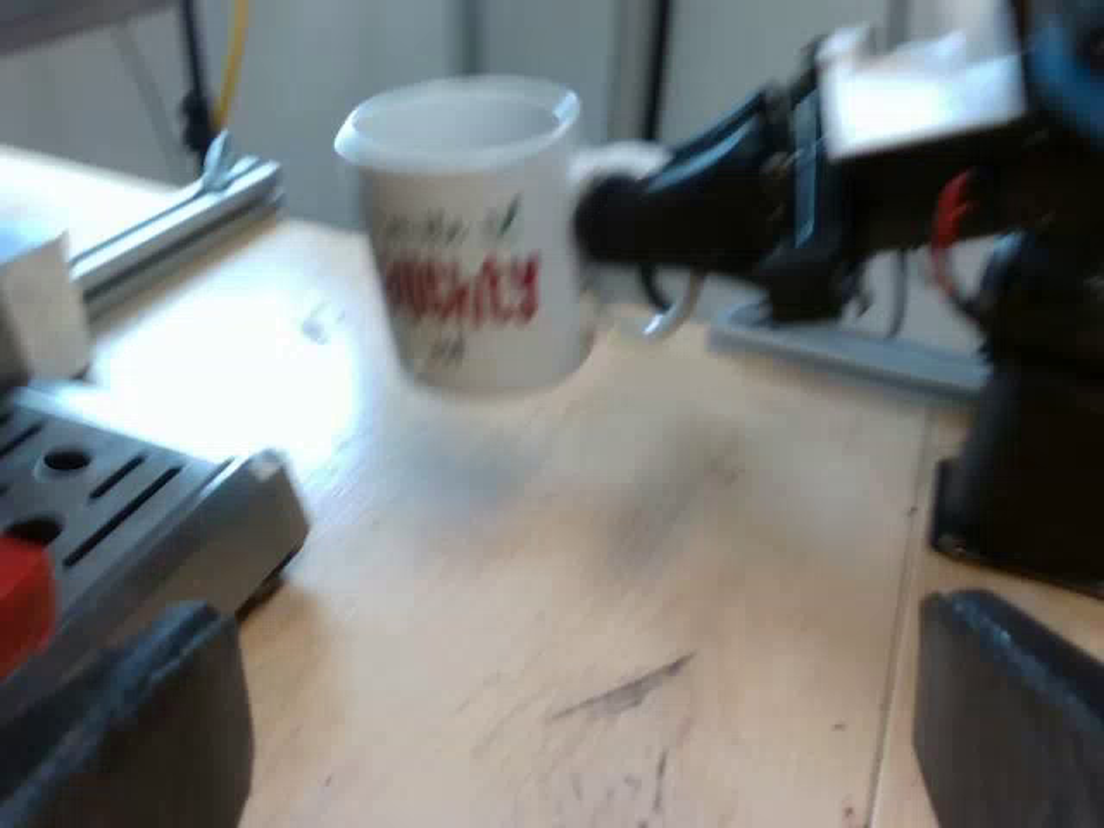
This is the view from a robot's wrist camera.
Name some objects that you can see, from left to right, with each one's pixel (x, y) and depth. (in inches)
1. red plastic object: [28, 604], 6.3 in
2. metal drip tray: [130, 526], 14.5 in
3. red plastic object: [953, 207], 12.0 in

